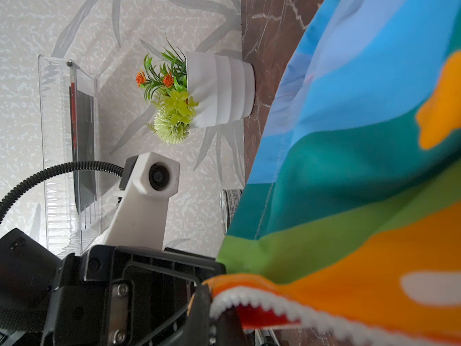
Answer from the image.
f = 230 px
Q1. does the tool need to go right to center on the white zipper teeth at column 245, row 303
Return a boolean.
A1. True

